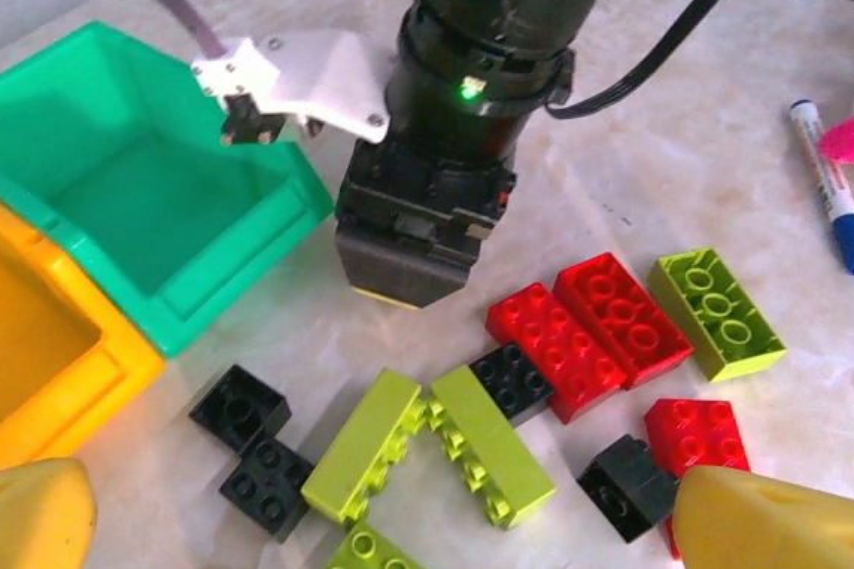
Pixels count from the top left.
lateral correction for the lime brick located at 501,469 - Right.
gripper nearer the orange bin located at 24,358 vs the red lego located at 598,289 - The red lego.
the blue marker pen horizontal side vs hand - Right.
TCP to the lime brick located at 501,469 along tool axis - 10.7 cm.
